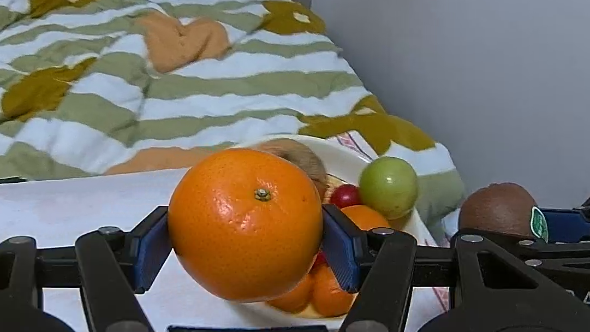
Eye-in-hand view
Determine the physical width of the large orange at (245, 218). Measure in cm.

approx. 5 centimetres

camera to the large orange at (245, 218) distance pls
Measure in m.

approx. 0.12 metres

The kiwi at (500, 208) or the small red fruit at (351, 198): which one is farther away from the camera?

the small red fruit

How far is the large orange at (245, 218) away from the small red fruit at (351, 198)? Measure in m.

approx. 0.25 metres

